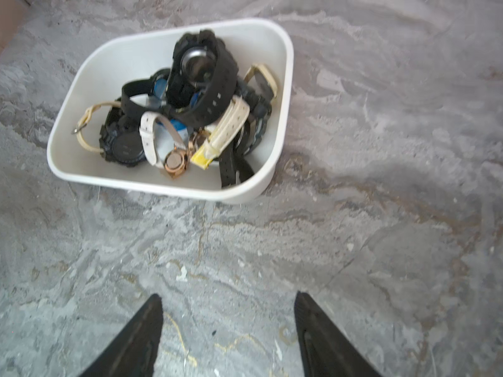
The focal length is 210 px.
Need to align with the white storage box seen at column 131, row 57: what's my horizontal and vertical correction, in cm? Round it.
Left by 13 centimetres and up by 10 centimetres.
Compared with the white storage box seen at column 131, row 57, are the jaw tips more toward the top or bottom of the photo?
Bottom.
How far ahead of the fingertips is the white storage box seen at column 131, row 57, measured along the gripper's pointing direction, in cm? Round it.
~24 centimetres.
